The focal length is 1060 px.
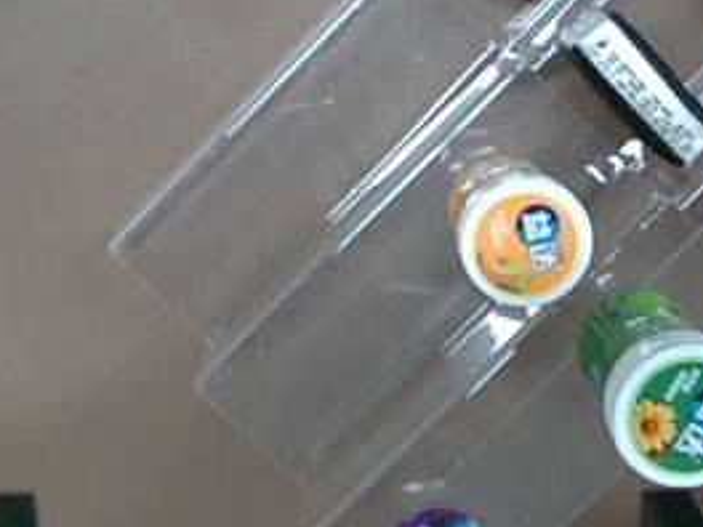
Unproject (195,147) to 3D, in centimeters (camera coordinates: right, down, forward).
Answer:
(-8.4, -6.3, 57.2)

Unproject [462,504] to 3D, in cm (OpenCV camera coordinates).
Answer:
(6.1, 13.0, 59.2)

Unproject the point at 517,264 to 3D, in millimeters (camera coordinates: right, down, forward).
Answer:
(62, 0, 390)

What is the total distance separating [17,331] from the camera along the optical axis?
0.599 m

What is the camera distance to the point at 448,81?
0.559 m

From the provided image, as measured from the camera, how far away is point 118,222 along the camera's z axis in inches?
22.98

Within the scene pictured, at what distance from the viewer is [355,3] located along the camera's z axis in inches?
21.74

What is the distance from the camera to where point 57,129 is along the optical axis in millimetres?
573

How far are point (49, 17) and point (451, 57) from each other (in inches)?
8.44

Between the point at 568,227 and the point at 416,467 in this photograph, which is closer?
the point at 568,227

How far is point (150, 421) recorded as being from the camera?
1.995ft

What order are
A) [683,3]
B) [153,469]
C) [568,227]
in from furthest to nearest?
[153,469], [683,3], [568,227]

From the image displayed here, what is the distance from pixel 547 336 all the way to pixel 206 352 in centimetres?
18.7

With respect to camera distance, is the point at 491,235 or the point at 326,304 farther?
the point at 326,304

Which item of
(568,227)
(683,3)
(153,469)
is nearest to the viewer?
(568,227)

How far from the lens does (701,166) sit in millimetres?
505

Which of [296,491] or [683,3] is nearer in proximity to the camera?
[683,3]

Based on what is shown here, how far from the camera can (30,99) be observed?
1.869ft

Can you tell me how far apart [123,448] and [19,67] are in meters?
0.216

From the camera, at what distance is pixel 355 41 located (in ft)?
1.826

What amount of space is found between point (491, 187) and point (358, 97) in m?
0.190

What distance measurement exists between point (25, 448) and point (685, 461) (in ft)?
1.237

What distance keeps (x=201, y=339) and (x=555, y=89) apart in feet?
0.779
